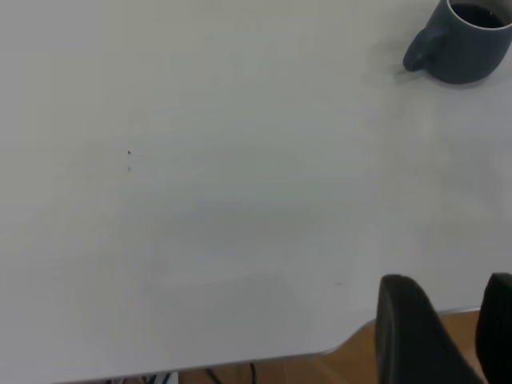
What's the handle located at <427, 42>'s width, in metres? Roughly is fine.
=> 0.03 metres
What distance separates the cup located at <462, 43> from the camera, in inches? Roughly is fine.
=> 20 inches
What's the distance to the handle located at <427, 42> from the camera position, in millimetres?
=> 526 millimetres
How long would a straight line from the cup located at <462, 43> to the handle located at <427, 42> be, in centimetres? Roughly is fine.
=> 4 centimetres
